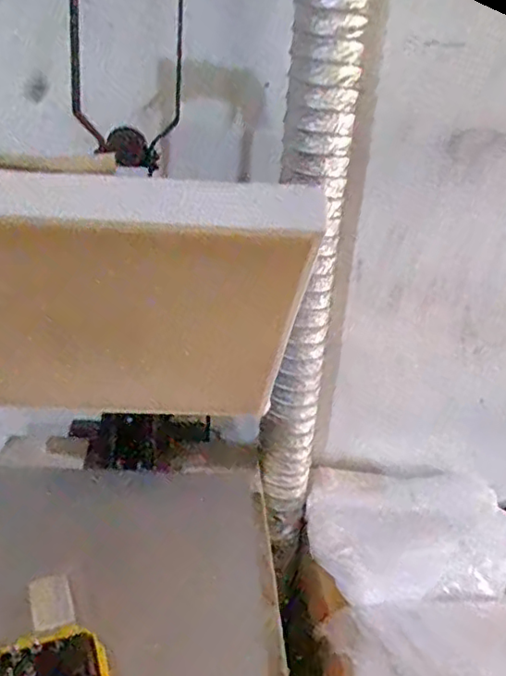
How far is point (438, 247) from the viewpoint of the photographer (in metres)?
1.119

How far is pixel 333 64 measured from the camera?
2.683 feet

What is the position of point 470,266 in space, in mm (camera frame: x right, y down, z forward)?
(410, -136, 1132)

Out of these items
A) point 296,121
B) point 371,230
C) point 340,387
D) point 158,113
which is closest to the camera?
point 296,121

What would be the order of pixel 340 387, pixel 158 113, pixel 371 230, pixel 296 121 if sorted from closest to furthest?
1. pixel 296 121
2. pixel 158 113
3. pixel 371 230
4. pixel 340 387

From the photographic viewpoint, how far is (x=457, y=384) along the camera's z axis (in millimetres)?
1229

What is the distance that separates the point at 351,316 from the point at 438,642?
1.899 feet

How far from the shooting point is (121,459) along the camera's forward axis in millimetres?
1027

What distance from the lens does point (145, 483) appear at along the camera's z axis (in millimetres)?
1032

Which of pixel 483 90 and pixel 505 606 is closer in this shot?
pixel 483 90

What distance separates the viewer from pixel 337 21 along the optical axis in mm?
790

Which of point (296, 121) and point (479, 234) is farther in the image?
point (479, 234)

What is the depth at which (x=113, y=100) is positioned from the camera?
35.07 inches

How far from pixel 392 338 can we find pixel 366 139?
401 millimetres

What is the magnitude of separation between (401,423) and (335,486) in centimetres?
19.1

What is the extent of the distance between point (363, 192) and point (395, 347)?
13.12 inches

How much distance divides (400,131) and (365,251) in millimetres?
220

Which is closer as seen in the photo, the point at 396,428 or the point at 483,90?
the point at 483,90

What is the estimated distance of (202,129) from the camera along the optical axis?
939 mm

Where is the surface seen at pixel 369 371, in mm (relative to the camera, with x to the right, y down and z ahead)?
(239, 68, 1235)

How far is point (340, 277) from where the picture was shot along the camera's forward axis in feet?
3.737

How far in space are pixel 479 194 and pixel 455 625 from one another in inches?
28.79

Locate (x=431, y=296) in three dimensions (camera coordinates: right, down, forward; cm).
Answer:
(34.7, -8.1, 116.6)
